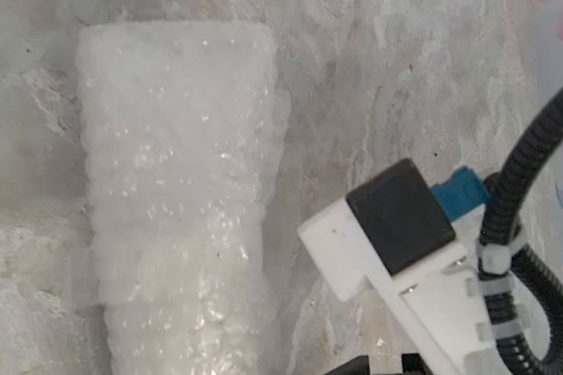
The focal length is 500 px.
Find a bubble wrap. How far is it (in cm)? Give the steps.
Pixel: (184, 106)
Edges: (99, 290), (263, 276)
Apparent size = √((263 − 99)² + (290 − 276)²) = 165 px
Physical size ≈ 6.1 cm
Distance from the camera = focal length × physical size ÷ apparent size = 500 × 6.1 ÷ 165 = 18.5 cm
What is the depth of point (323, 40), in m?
0.303
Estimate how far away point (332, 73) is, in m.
0.307
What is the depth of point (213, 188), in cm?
17.5
